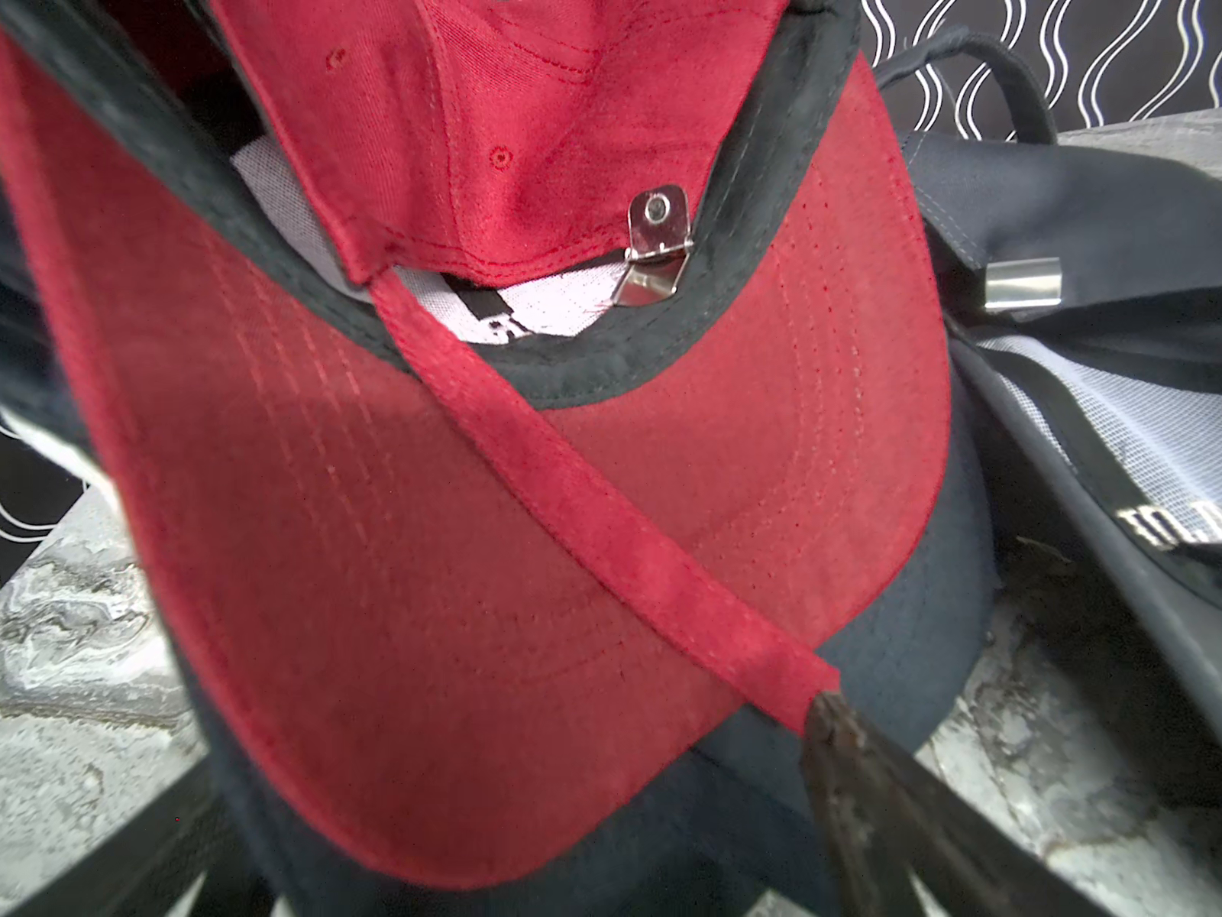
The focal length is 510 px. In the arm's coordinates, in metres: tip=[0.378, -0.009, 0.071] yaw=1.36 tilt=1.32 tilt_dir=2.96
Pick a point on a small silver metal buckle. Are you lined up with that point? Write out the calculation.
Small silver metal buckle: pixel (659, 227)
Spot straight below the gripper: (595, 822)
Offset right in the image ≈ 0.034 m
Offset up in the image ≈ 0.091 m
Image right, in the arm's axes = (cos(yaw), sin(yaw)) = (cos(1.36), sin(1.36)) = (0.209, 0.978)
Image up, in the arm's axes = (-sin(yaw), cos(yaw)) = (-0.978, 0.209)
Move = offset right · image right + offset up · image up = 0.034 · (0.209, 0.978) + 0.091 · (-0.978, 0.209) = (-0.082, 0.052) m
Goal = tip + move = (0.378, -0.009) + (-0.082, 0.052) = (0.296, 0.043) m
Length of the move = √((-0.082)² + 0.052²) = 0.097 m
Lined up (within 0.02 m)? 0.097 ≥ 0.02, so no
